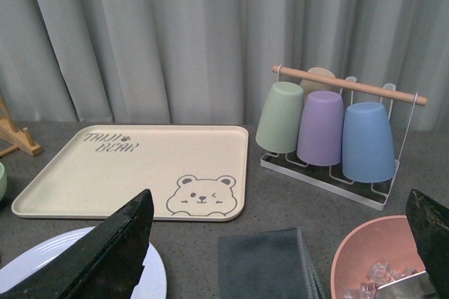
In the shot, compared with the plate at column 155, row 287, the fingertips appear higher.
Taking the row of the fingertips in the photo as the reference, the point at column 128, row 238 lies below it.
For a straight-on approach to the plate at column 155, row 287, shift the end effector 4.6 in to the left and 10.6 in down.
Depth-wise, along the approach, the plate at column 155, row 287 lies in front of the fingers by 5.5 in.
